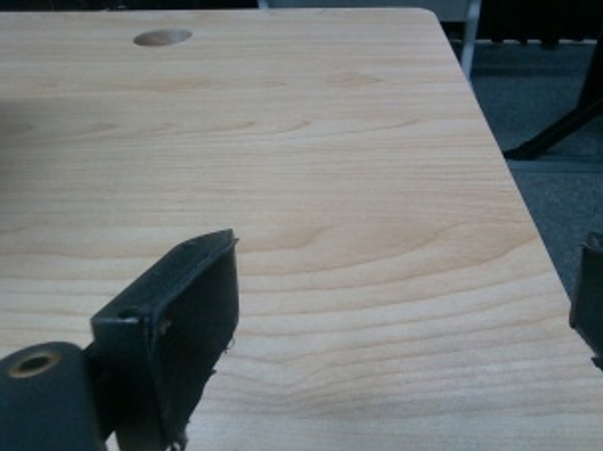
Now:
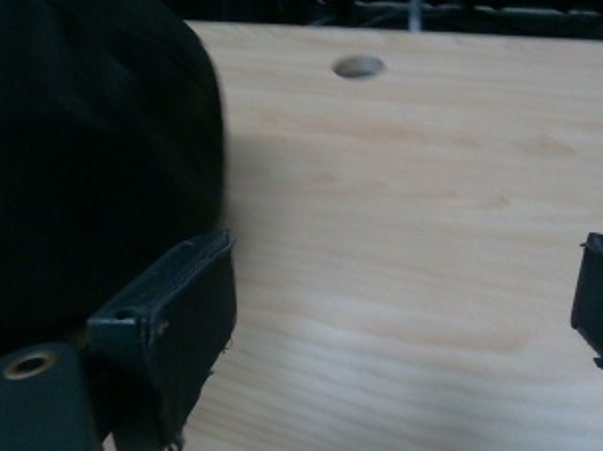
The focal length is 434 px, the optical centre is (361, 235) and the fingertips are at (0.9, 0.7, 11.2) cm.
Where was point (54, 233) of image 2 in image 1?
out of view
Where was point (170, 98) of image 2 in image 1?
out of view
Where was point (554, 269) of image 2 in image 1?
[355, 169]
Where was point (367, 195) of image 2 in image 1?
[153, 135]
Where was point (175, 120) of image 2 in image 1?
out of view
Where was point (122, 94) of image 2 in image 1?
out of view
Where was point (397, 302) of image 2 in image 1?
[175, 223]
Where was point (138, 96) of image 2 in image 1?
out of view
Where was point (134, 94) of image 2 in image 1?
out of view
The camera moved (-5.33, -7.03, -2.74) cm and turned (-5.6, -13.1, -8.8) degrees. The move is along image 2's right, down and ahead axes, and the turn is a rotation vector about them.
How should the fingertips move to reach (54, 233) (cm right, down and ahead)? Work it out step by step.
In image 1: out of view, so can't triangulate
Estimated depth ≈ 15.0 cm
Right of the camera = (x - centre x) × depth / focal length = (54 - 361) × 15.0 / 434 = -10.6 cm
Down from the camera = (y - centre y) × depth / focal length = (233 - 235) × 15.0 / 434 = -0.1 cm
From the fingertips = (right, down, depth) - fingertips = (-10.6, -0.1, 15.0) - (0.9, 0.7, 11.2) = (-11.5, -0.8, 3.8) cm
Between the fingers? no
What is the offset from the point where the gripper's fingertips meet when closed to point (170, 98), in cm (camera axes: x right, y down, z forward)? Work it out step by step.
In image 1: out of view, so can't triangulate
Estimated depth ≈ 17.7 cm
Right of the camera ≈ -7.9 cm
Down from the camera ≈ -5.7 cm
From the fingertips = (right, down, depth) - fingertips = (-7.9, -5.7, 17.7) - (0.9, 0.7, 11.2) = (-8.8, -6.4, 6.5) cm
Between the fingers? no
